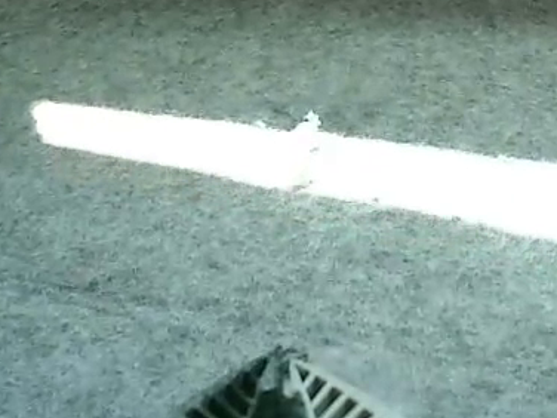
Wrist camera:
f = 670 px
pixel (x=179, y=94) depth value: 12.8 inches
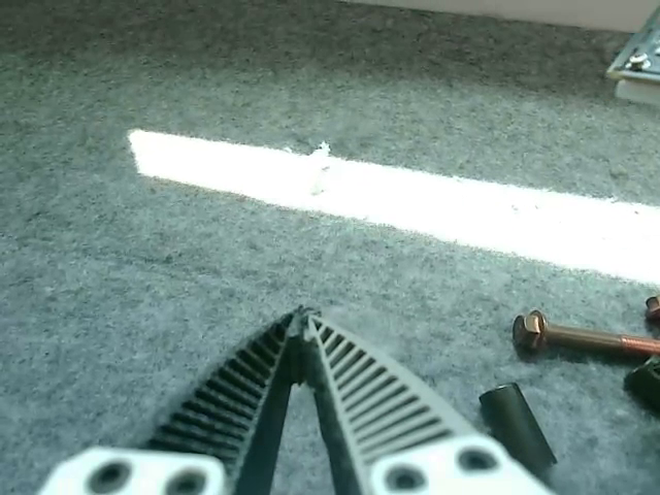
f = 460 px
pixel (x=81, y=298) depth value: 9.4 inches
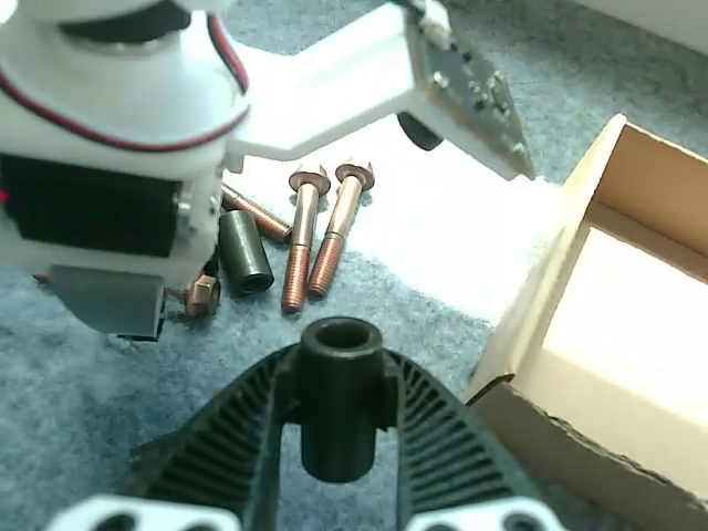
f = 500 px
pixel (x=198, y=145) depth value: 4.0 inches
